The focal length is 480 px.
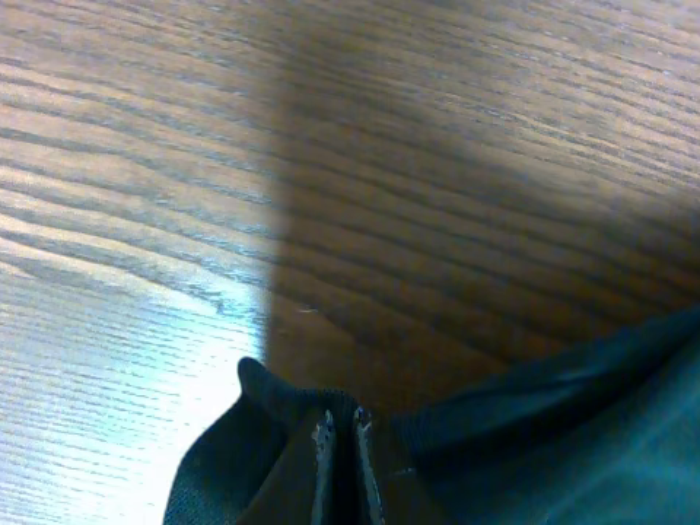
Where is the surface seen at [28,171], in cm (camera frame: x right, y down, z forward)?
(-12.9, -3.7, 18.6)

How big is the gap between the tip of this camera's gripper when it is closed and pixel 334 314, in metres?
0.108

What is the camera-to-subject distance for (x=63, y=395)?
7.79 inches

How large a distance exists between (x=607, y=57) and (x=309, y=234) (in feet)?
0.477

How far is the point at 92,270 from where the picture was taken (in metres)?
0.193

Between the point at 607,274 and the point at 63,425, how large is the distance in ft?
0.805

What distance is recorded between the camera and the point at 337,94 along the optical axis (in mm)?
192

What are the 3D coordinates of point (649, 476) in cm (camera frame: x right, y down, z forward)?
(13.9, 9.9, 21.8)

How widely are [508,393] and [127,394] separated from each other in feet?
0.542

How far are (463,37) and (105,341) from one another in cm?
19.5

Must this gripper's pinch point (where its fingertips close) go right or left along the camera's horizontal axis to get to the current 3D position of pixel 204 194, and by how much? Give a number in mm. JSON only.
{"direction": "left", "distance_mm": 57}

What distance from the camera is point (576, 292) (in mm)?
210

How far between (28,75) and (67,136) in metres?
0.027

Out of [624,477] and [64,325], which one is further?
[624,477]

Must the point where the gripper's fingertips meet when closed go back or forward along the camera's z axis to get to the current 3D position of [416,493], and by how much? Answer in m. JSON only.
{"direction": "back", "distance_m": 0.035}

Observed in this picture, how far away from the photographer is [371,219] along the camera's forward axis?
7.84 inches

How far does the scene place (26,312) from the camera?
19.3 centimetres

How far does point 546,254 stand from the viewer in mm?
207

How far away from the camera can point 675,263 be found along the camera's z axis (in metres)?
0.212

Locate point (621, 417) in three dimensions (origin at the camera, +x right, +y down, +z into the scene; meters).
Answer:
(0.122, 0.070, 0.212)

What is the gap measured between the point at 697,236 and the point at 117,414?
26.7cm

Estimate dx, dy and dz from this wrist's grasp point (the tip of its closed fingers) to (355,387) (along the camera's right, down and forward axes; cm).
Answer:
(0.4, 2.1, 11.2)

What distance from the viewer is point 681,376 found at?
21.2 centimetres

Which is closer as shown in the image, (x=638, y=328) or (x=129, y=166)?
(x=129, y=166)

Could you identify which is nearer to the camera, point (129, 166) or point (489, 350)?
point (129, 166)
